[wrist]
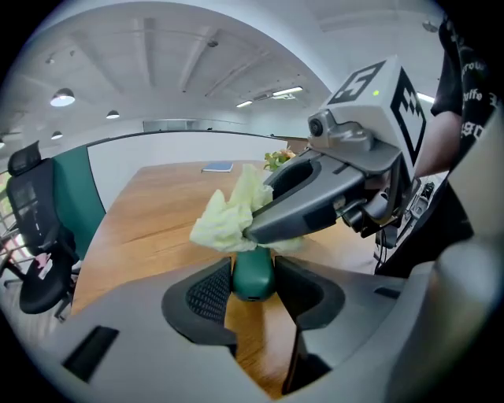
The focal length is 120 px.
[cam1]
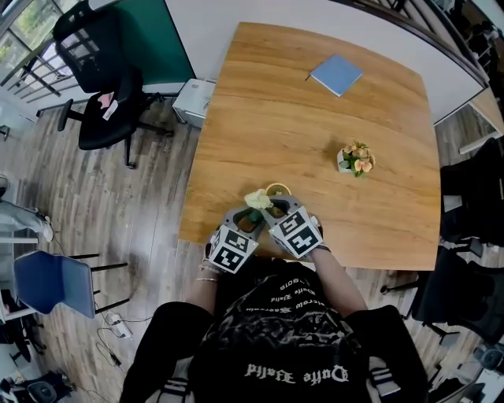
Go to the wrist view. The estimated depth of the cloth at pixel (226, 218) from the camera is 90 millimetres.
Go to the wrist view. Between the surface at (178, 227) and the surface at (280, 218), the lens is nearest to the surface at (280, 218).
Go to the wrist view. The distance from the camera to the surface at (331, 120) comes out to 81 millimetres.
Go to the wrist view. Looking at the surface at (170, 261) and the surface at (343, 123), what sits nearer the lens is the surface at (343, 123).
